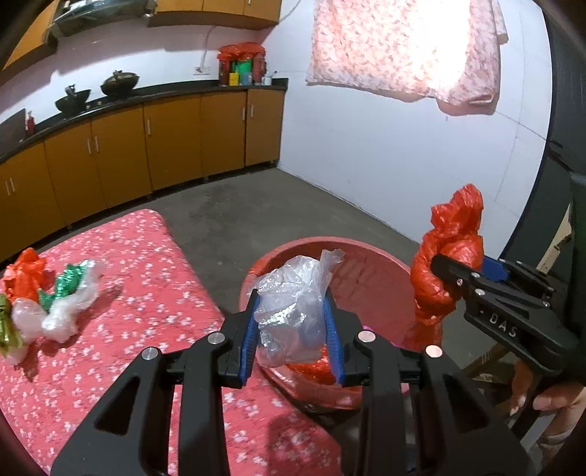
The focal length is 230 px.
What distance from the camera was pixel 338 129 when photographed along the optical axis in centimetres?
143.2

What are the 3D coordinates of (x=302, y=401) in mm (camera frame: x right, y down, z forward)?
(9, 162, 181)

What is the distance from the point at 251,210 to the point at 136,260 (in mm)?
1157

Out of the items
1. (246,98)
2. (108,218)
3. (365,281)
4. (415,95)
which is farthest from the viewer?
(246,98)

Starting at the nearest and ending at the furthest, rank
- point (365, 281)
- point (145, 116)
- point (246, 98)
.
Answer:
point (365, 281), point (145, 116), point (246, 98)

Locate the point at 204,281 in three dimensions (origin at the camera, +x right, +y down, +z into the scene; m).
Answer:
(-0.387, 0.193, 0.929)

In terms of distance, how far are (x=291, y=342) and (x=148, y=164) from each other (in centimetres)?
163.2

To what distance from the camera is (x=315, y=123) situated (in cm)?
155.9

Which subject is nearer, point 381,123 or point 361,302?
point 361,302

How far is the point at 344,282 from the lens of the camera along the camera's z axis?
42.0cm

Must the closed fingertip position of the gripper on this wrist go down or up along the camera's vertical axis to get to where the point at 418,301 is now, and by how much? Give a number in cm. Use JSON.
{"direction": "down", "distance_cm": 2.0}

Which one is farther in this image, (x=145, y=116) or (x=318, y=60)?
(x=318, y=60)

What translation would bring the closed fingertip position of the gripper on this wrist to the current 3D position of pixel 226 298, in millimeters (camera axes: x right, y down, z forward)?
(-269, 214, 741)

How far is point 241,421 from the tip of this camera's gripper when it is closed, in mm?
137

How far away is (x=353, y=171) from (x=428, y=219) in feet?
1.989

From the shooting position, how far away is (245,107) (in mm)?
1519

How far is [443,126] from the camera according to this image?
0.893 metres

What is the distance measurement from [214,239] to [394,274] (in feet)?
3.283

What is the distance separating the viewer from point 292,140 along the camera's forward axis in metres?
1.808

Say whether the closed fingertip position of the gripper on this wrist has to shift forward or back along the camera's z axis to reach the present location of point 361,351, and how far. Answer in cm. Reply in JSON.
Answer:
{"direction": "back", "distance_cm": 6.0}

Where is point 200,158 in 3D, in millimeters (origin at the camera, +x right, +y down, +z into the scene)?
(-697, -594, 1524)

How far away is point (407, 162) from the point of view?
3.771 feet

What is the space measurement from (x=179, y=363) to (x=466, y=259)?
19.6 cm

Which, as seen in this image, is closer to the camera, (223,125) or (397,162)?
(397,162)

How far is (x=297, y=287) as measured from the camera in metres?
0.118

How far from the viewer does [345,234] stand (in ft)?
4.278

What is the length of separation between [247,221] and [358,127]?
0.933m
